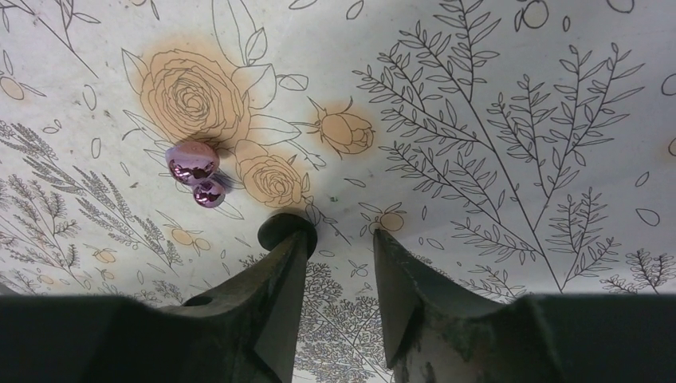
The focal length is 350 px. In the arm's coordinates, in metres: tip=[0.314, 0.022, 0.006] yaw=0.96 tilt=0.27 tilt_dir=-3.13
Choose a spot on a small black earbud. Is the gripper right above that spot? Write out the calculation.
Small black earbud: pixel (281, 226)
Spot straight below the gripper: (341, 230)
Error right in the picture ≈ -0.025 m
Error up in the picture ≈ 0.003 m
Picture right, in the arm's axes = (cos(yaw), sin(yaw)) = (cos(0.96), sin(0.96)) = (0.574, 0.819)
Picture up, in the arm's axes = (-sin(yaw), cos(yaw)) = (-0.819, 0.574)
Move = error right × picture right + error up × picture up = -0.025 × (0.574, 0.819) + 0.003 × (-0.819, 0.574) = (-0.017, -0.019) m
Goal = tip + move = (0.314, 0.022) + (-0.017, -0.019) = (0.297, 0.003) m
Length of the move = √((-0.017)² + (-0.019)²) = 0.025 m
Lined up (within 0.02 m)? 0.025 ≥ 0.02, so no
